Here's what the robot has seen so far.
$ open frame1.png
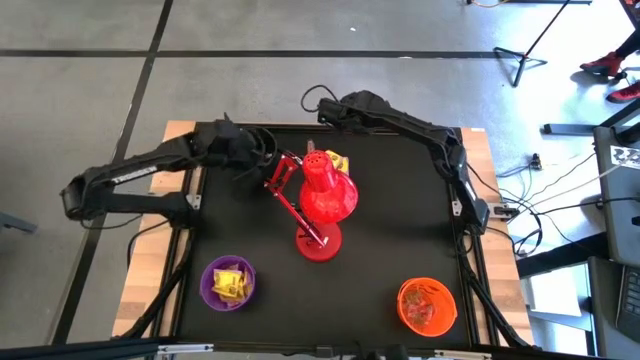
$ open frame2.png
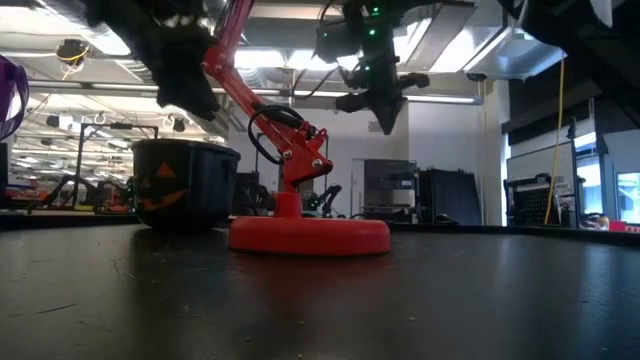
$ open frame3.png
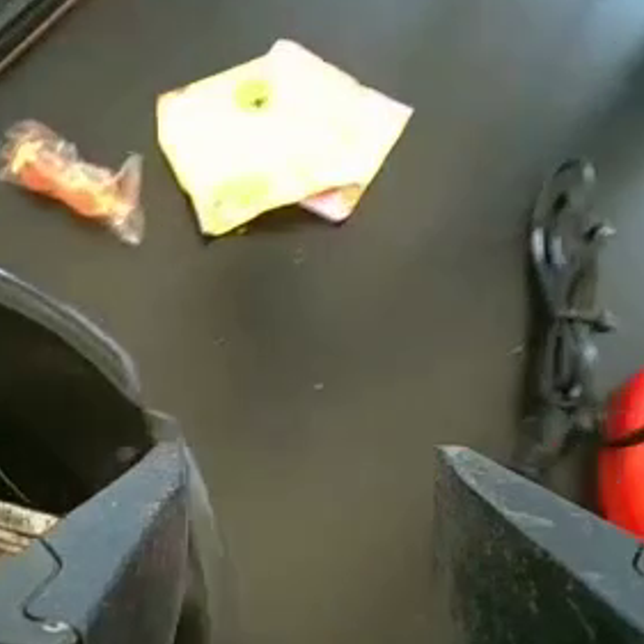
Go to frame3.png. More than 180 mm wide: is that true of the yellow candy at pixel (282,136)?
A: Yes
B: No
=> B: No
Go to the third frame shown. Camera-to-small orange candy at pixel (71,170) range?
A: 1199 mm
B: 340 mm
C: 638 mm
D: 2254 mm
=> B: 340 mm
